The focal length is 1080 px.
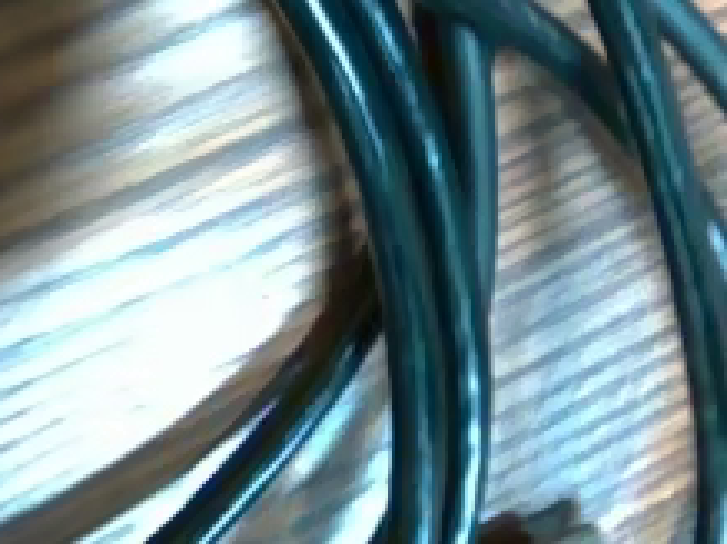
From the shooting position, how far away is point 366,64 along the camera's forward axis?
0.093m

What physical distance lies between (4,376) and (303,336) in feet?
0.094

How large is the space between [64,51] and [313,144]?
25mm

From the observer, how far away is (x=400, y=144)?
0.097 meters

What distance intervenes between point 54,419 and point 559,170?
0.056 metres

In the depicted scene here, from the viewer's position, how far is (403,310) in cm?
10.3

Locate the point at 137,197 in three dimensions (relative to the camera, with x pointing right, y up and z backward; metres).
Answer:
(-0.020, 0.007, -0.098)

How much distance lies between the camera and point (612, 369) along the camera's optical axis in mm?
127

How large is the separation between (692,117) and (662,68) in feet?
0.072

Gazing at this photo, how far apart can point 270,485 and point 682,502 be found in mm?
56

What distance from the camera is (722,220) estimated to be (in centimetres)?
11.3

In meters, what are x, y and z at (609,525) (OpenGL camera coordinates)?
(0.030, -0.031, -0.137)

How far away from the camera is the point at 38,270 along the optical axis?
0.097 metres

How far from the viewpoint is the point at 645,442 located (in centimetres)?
13.4

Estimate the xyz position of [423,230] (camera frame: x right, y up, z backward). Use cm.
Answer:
(0.6, 0.4, -10.1)

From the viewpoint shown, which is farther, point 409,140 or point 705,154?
point 705,154

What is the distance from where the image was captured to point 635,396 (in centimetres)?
13.0

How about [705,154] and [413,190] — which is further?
[705,154]

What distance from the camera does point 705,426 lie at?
0.124 meters

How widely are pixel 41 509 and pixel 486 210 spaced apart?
5.2 centimetres
